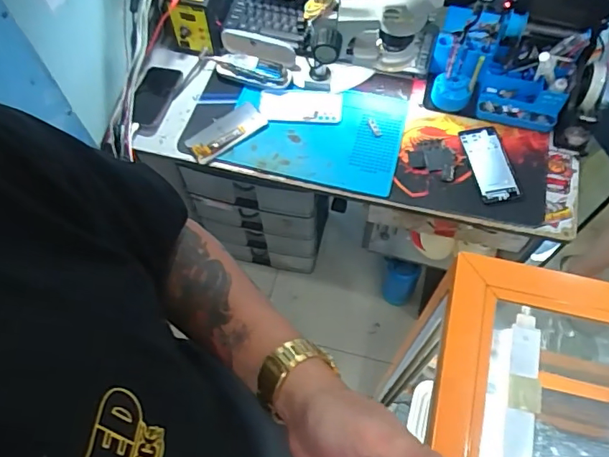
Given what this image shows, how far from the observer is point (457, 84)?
3.094ft

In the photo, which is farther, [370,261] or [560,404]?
[370,261]

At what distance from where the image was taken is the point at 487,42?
95.8 cm

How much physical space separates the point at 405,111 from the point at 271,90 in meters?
0.271

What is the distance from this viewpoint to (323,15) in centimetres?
85.0

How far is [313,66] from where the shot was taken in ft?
3.341

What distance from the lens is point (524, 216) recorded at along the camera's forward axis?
0.882 m

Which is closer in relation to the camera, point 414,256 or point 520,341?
point 520,341

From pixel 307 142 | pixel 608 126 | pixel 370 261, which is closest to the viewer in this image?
pixel 307 142

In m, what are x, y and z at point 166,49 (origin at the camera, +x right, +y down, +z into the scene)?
(-0.290, -0.375, 1.049)

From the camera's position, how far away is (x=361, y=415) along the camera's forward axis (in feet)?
0.942

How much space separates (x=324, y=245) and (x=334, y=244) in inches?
1.21

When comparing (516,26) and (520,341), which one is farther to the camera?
(516,26)

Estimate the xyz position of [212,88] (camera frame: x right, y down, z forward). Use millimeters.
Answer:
(-188, -286, 1019)

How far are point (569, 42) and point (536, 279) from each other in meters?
0.657

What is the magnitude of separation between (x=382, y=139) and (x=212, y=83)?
36.4cm

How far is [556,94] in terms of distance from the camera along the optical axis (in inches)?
36.20

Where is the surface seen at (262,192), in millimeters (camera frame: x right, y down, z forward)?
(-100, -87, 1197)

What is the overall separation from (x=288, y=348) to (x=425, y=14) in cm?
65.7

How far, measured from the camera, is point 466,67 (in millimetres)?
947

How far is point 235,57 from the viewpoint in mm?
1026

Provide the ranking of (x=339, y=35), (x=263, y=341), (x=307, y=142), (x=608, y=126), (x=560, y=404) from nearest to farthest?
1. (x=263, y=341)
2. (x=560, y=404)
3. (x=339, y=35)
4. (x=307, y=142)
5. (x=608, y=126)

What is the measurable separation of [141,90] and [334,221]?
2.467 feet
